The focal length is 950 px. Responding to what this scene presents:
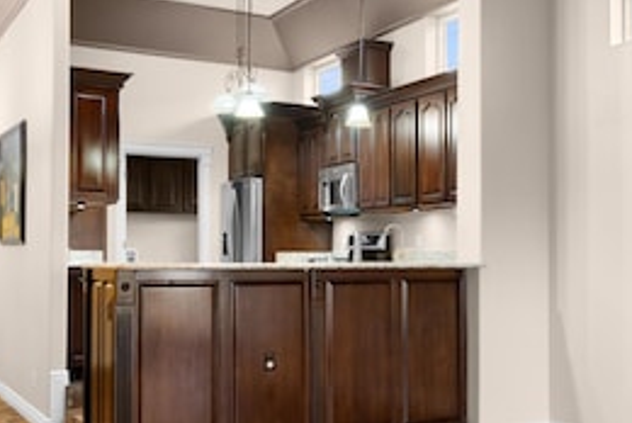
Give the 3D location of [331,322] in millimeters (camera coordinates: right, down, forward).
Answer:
(99, 650, 5586)

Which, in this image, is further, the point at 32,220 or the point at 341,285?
the point at 32,220

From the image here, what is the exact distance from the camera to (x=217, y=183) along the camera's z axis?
976 centimetres

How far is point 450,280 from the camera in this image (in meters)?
5.94

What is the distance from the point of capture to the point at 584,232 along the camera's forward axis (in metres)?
5.78

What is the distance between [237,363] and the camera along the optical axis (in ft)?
17.5

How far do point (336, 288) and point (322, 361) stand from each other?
1.43 feet

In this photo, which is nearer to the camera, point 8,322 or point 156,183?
point 8,322

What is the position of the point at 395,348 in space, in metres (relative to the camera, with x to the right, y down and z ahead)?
(0.48, 0.84, 5.75)

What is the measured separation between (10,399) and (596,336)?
4849 millimetres

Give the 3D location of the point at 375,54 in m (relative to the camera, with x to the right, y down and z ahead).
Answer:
(0.54, -1.36, 8.43)

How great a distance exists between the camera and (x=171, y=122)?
9.55m

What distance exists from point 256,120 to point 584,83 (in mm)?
4001

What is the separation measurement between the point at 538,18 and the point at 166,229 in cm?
573

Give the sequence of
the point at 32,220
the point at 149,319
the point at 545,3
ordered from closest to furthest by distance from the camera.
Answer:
the point at 149,319
the point at 545,3
the point at 32,220

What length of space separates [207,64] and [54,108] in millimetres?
3033

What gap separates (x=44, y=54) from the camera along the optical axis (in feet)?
23.2

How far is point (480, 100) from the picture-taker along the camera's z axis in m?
5.87

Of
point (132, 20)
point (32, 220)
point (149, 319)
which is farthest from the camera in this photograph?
point (132, 20)

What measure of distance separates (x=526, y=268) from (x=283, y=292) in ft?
5.27

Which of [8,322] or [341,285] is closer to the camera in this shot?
[341,285]

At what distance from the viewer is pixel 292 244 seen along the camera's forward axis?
916 cm

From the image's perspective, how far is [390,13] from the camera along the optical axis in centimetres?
818
